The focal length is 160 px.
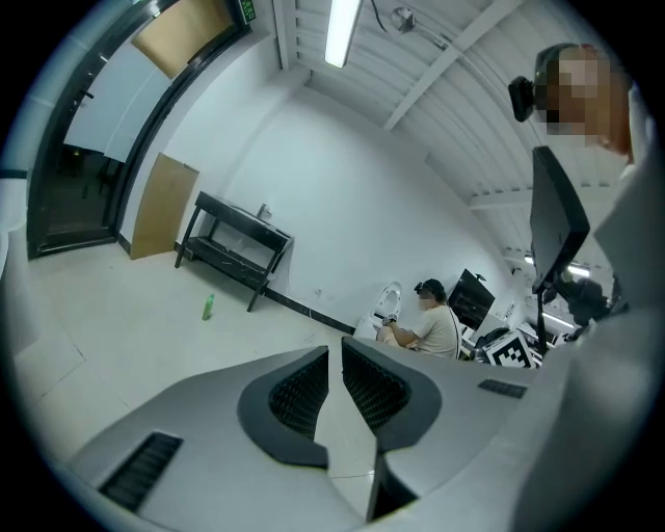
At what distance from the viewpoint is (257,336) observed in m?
1.209

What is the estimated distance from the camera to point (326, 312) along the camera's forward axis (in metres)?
2.048

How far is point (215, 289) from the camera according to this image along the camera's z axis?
140.1cm

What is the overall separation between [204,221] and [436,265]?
314.8cm

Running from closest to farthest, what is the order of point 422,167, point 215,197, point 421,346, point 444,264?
point 421,346, point 215,197, point 422,167, point 444,264

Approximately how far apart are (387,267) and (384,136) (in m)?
1.737

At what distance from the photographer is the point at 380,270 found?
2.021m

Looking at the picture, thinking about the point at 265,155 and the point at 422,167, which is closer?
the point at 265,155

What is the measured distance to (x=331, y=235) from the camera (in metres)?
1.842

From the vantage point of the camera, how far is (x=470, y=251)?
2199 mm

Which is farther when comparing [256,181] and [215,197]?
[256,181]

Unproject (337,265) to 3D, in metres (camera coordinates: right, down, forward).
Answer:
(0.041, 0.022, 1.929)

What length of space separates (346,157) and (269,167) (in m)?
0.912

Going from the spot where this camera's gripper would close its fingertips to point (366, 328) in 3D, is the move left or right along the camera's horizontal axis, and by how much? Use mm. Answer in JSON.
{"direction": "right", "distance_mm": 397}

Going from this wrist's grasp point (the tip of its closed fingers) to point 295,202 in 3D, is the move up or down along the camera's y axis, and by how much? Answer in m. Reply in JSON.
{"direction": "up", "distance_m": 0.764}

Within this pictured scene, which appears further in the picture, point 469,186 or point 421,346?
point 469,186

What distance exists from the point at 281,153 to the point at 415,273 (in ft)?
7.734

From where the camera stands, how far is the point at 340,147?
1.620 m

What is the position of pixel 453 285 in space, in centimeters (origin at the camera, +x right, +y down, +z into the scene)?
(204.2, 36.9, 228.6)

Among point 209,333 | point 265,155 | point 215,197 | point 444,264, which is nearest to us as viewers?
point 209,333

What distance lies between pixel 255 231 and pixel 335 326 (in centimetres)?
160.4

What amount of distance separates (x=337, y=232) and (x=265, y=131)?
1538 mm

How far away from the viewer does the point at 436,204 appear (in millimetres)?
1927

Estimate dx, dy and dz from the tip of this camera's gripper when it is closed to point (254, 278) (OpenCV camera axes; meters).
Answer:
(-0.756, 0.091, 1.264)

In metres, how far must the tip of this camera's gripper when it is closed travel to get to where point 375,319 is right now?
1.950

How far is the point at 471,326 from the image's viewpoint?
6.628 ft

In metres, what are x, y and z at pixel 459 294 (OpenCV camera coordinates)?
(1.769, 0.436, 1.837)
